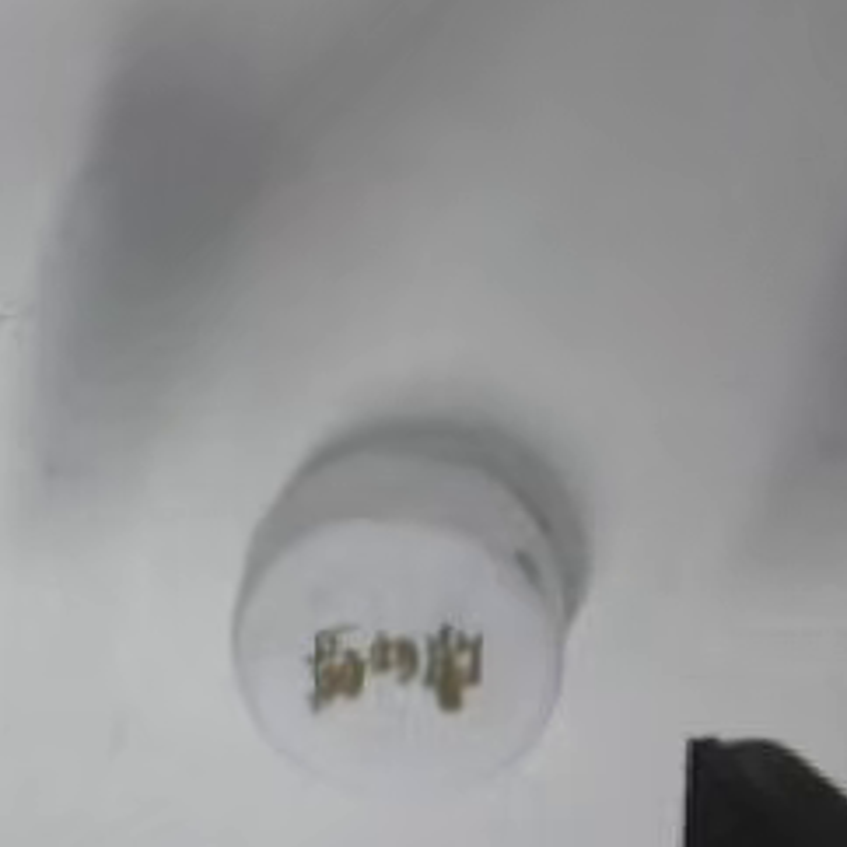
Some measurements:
check: width of the white cap at 404,617 < 4 centimetres?
Yes
The white cap at 404,617 is how far from the camera, in cm? A rough figure will do. Spell it out.
Fourteen centimetres
